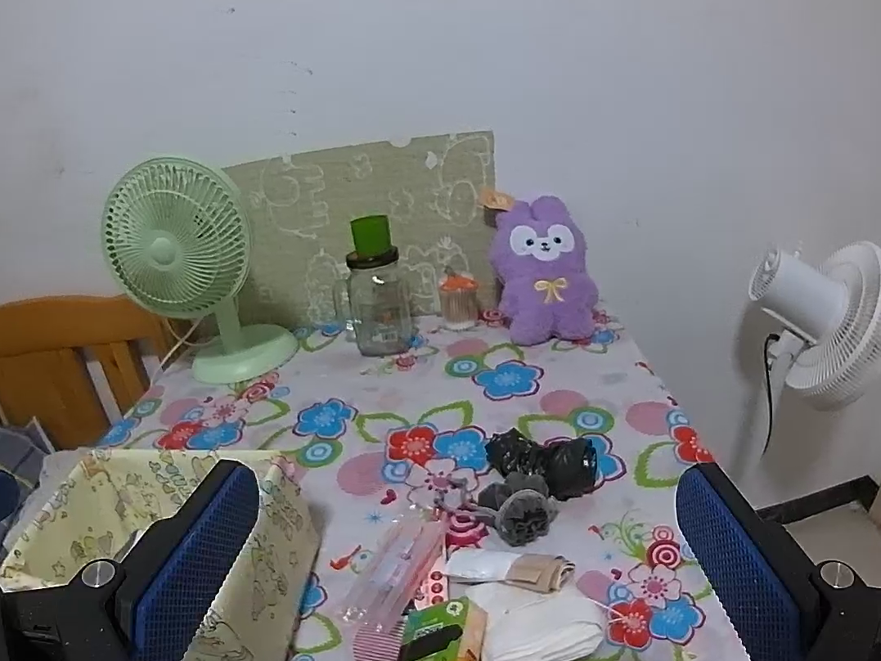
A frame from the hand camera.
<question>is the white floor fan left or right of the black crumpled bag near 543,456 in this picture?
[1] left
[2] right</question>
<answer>2</answer>
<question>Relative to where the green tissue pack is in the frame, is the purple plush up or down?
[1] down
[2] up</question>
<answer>2</answer>
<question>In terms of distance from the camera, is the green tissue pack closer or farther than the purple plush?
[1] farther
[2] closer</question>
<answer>2</answer>
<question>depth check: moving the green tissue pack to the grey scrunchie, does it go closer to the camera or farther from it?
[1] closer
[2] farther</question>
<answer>2</answer>
